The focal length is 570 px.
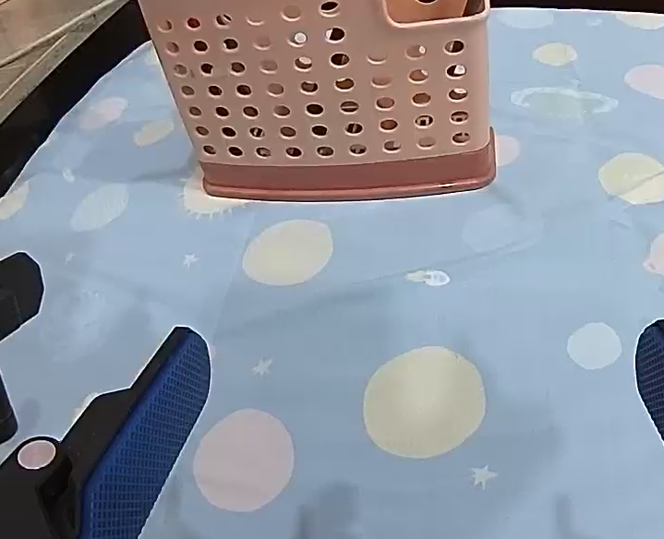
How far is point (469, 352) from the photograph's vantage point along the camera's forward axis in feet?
0.833

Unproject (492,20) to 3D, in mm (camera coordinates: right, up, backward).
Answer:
(136, 215, -449)

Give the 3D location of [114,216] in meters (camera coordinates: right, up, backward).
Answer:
(-0.150, 0.031, -0.372)

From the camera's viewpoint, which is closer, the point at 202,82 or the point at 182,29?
the point at 182,29

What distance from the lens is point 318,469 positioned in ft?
0.768

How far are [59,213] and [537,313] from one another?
328mm

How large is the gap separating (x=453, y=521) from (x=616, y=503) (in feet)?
0.210

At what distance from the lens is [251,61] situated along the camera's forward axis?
0.920 feet

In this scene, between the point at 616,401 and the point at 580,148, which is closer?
the point at 616,401

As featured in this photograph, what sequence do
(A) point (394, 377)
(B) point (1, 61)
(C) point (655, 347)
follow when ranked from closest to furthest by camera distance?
(C) point (655, 347) → (A) point (394, 377) → (B) point (1, 61)

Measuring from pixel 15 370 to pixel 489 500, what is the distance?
0.266m

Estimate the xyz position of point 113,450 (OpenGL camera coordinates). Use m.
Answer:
(-0.035, -0.029, -0.082)

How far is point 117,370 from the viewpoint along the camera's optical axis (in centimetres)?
28.8

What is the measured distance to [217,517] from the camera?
228mm

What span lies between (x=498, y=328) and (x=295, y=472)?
11.3 centimetres

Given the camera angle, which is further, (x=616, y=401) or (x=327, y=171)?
(x=327, y=171)

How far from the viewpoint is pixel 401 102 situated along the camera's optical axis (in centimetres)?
28.6

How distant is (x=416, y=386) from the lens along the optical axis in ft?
0.817

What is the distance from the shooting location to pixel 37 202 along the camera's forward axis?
1.314 ft

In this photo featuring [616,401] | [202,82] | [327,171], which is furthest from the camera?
[327,171]

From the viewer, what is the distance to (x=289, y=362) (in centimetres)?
27.1

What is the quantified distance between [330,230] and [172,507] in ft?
0.564
